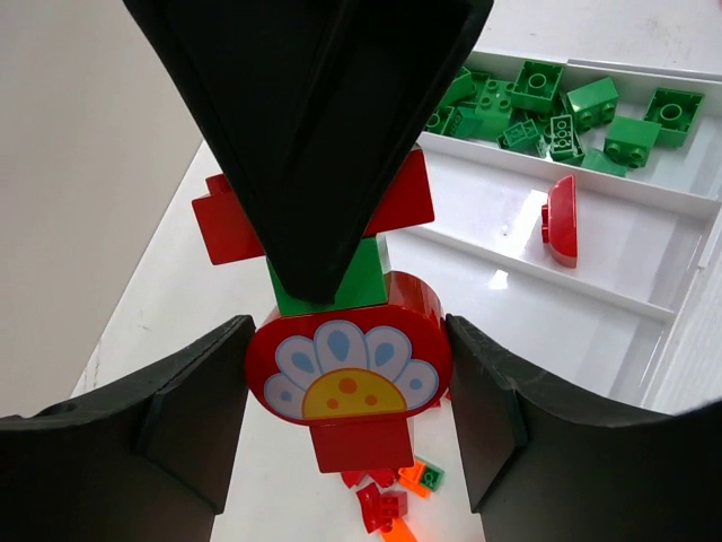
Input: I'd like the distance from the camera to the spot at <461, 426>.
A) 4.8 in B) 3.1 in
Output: A
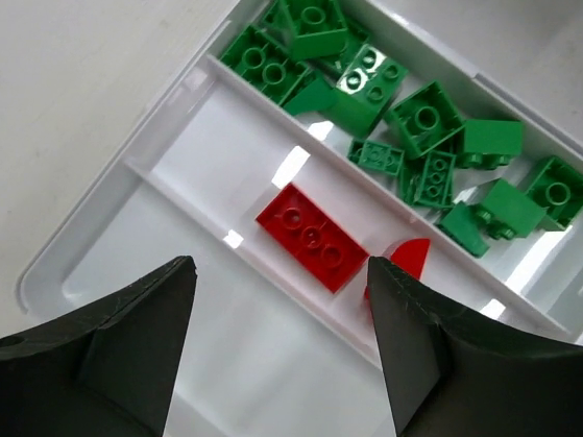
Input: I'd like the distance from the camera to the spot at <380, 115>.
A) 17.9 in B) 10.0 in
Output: B
